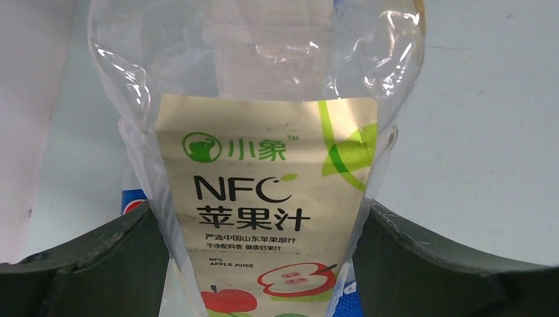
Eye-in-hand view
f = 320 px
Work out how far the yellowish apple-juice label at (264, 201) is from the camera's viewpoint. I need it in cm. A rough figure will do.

9

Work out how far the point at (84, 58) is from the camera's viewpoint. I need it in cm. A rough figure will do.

52

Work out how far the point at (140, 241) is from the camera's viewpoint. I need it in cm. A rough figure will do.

10

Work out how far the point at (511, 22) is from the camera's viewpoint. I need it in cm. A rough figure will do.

27

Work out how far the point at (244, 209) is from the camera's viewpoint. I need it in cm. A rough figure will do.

9

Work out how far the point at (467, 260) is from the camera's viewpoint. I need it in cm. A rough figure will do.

7

